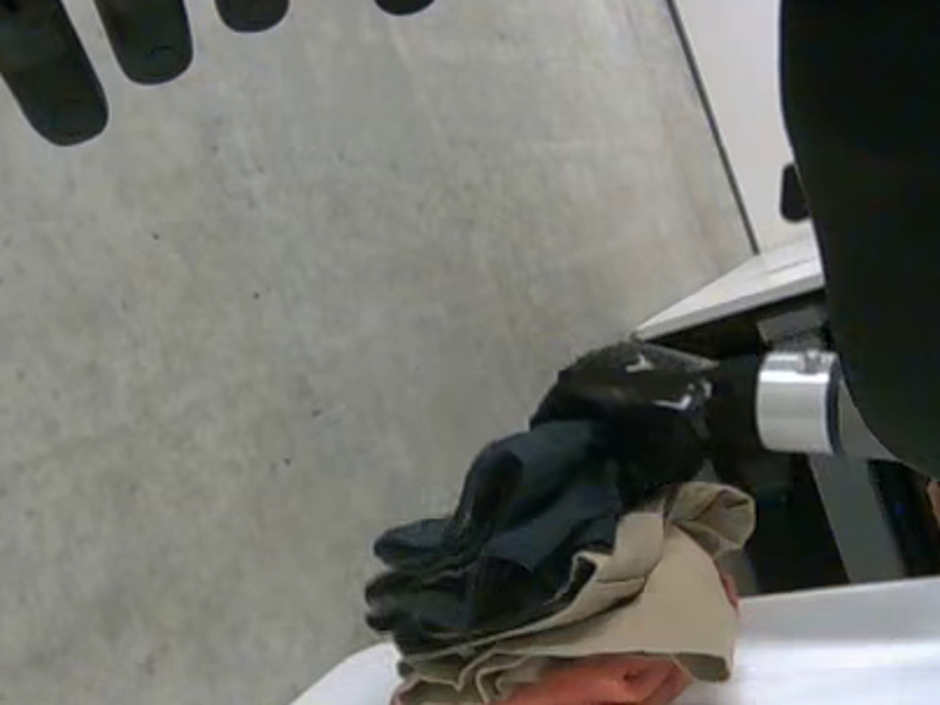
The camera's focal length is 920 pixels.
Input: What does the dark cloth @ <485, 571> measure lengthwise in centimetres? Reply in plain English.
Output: Best guess, 20.1 cm.
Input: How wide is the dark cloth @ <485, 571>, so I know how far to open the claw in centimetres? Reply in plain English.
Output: About 9.0 cm, judging by the image.
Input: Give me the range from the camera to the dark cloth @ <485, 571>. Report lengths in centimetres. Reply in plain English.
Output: Close to 58.0 cm.
